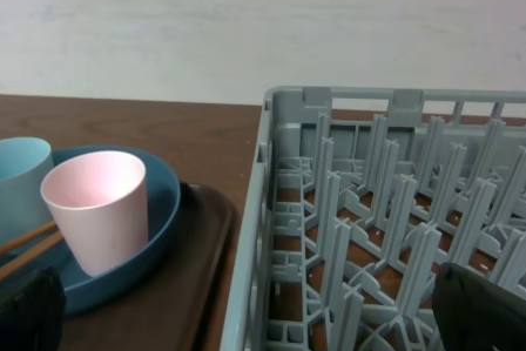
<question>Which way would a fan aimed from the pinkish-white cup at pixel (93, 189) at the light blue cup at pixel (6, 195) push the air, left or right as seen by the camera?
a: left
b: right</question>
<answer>a</answer>
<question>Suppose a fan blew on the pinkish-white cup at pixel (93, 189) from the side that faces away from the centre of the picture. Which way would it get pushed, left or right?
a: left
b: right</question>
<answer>b</answer>
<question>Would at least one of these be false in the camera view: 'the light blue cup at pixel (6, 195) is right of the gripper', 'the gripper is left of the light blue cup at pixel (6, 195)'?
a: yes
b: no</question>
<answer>a</answer>
